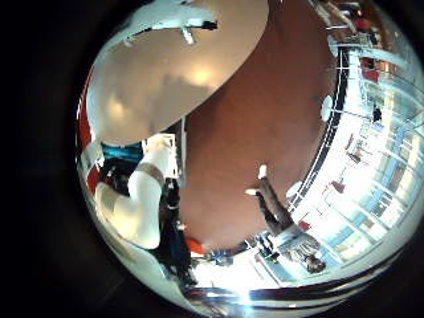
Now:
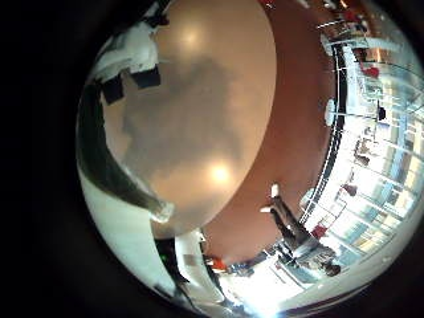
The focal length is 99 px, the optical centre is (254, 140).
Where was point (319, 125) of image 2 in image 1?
[315, 118]
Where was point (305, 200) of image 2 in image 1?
[292, 193]
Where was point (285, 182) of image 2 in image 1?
[274, 166]
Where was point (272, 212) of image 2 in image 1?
[257, 195]
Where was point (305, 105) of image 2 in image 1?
[302, 94]
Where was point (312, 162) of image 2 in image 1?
[303, 153]
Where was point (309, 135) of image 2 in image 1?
[303, 124]
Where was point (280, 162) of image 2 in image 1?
[271, 143]
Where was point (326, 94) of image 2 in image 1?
[325, 91]
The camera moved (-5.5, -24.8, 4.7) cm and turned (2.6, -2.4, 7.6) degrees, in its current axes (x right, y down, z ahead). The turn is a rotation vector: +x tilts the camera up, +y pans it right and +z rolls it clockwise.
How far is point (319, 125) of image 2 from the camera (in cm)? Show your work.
In image 1: (315, 118)
Lens distortion: too large to triangulate
Depth by eye ≈ 173.3 cm
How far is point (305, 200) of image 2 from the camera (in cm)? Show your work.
In image 1: (292, 193)
Lens distortion: too large to triangulate
Depth by eye ≈ 231.6 cm
